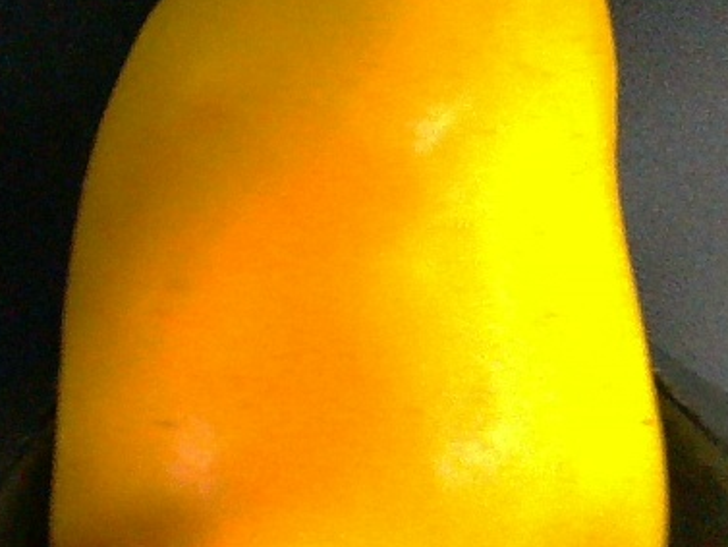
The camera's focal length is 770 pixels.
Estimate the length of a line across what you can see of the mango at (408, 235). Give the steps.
True span ≈ 5.3 cm
Endpoints: (74, 235), (624, 235)
Span in pixels = 624 − 74 = 550 px
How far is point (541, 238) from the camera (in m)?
0.066
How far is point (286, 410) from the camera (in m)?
0.063
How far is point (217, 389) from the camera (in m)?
0.064
